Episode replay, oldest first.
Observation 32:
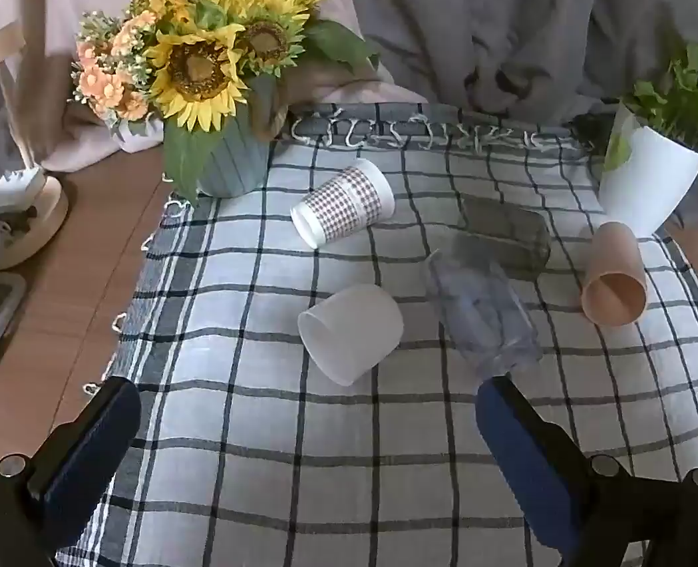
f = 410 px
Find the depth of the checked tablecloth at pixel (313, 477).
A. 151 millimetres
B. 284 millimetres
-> B. 284 millimetres
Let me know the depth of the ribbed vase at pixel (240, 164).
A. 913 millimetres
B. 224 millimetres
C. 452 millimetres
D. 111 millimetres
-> C. 452 millimetres
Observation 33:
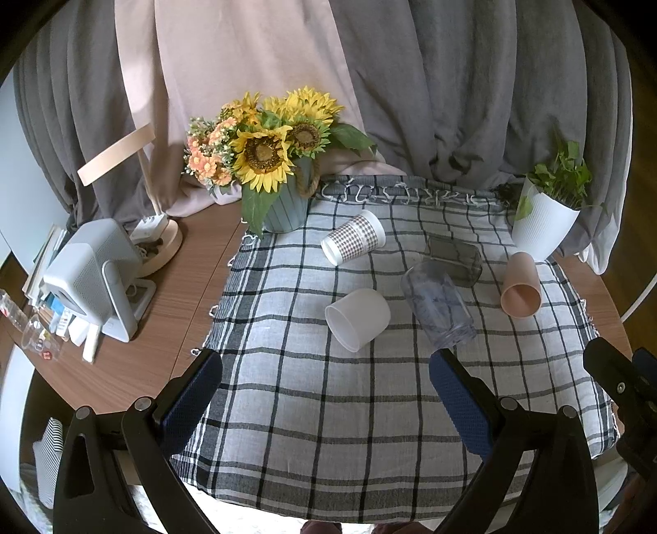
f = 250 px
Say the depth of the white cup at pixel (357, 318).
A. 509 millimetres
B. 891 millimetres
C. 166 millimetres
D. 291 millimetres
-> D. 291 millimetres
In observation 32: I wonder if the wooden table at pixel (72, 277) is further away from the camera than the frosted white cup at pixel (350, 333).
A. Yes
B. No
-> A. Yes
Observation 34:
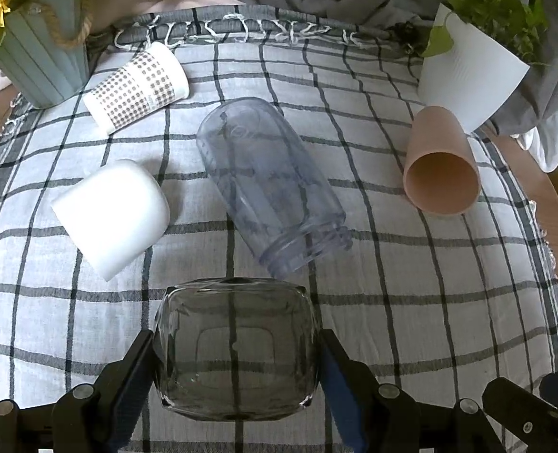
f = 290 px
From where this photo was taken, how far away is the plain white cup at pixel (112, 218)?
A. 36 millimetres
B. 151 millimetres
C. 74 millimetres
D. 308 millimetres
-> B. 151 millimetres
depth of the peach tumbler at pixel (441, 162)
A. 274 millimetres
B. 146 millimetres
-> A. 274 millimetres
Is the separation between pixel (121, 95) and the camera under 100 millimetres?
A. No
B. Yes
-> A. No
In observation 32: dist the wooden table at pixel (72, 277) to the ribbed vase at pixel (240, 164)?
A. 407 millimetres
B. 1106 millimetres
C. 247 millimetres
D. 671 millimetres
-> C. 247 millimetres
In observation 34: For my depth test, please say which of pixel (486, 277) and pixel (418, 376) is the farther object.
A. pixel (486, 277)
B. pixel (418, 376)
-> A. pixel (486, 277)
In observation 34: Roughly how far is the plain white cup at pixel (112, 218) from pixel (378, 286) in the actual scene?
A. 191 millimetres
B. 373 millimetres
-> A. 191 millimetres
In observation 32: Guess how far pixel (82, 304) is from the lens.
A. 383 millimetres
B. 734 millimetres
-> A. 383 millimetres
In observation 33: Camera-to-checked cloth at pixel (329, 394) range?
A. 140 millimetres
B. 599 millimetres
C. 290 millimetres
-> C. 290 millimetres
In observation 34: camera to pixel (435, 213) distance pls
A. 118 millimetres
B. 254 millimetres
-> B. 254 millimetres
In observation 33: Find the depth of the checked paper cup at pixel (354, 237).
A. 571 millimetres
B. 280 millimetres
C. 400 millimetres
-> C. 400 millimetres
